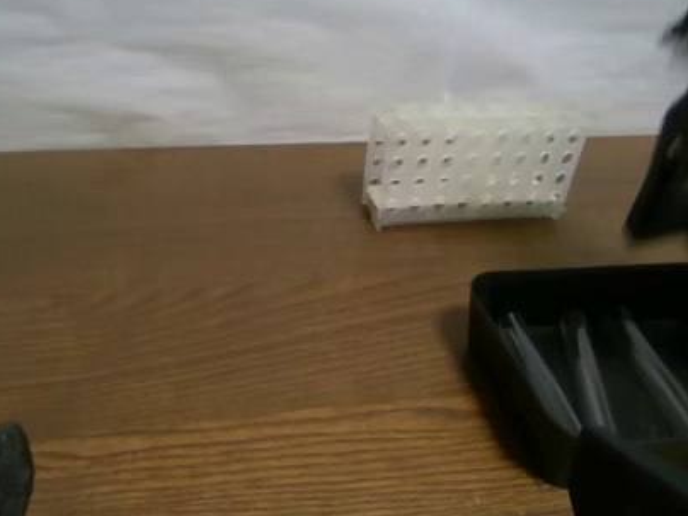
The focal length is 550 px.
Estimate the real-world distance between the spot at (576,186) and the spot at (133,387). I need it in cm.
48.3 centimetres
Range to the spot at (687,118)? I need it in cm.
28.7 centimetres
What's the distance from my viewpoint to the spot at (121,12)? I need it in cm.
51.2 centimetres
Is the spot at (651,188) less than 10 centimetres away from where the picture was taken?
nope
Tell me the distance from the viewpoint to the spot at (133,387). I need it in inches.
12.2 inches
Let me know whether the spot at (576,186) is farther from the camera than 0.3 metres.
yep
